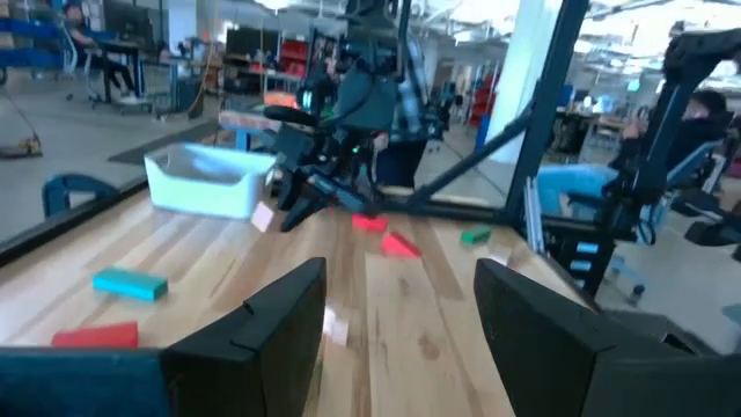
In image terms, to be aligned with the gripper, the green block located at 140,285 must travel to the right.
The gripper lines up with the red block located at 117,335 by moving to the left.
